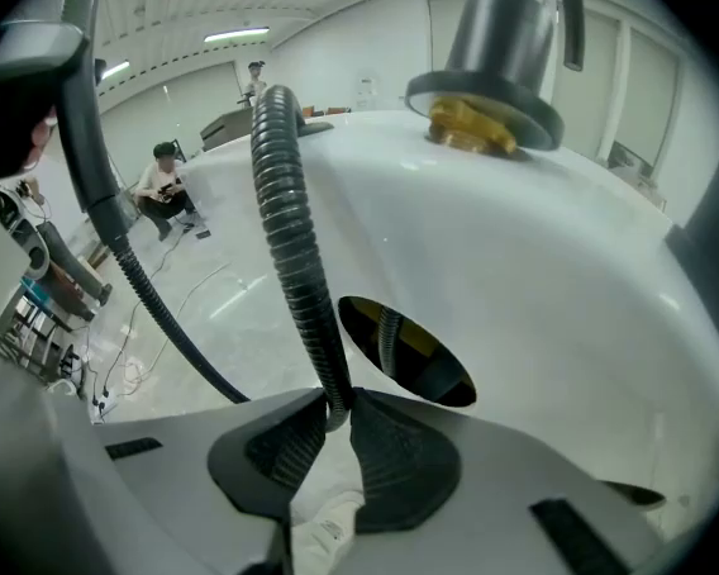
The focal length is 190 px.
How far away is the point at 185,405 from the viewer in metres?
0.463

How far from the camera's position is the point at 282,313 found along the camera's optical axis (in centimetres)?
70.4

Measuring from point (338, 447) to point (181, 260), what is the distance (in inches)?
59.92

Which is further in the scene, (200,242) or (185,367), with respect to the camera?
(200,242)

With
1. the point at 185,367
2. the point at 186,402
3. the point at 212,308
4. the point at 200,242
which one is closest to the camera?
the point at 186,402

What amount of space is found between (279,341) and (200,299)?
565mm

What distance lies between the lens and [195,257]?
1.048 meters

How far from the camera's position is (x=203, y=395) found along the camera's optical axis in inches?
19.54

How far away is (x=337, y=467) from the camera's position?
38.9cm

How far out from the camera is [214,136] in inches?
41.92

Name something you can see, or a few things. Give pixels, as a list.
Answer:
- holder (406, 348)
- bumpy black hose (293, 227)
- bathtub (547, 291)

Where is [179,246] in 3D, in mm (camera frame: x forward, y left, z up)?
(1195, 1489, 364)

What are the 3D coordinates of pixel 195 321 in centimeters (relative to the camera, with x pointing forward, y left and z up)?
(70.8, 76.5, -15.2)

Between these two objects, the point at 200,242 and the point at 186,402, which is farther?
the point at 200,242

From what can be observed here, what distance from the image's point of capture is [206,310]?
744 mm

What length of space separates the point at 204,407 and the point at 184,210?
2.538 meters

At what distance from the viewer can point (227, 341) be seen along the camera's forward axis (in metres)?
0.640

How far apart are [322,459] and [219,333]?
61.6 cm
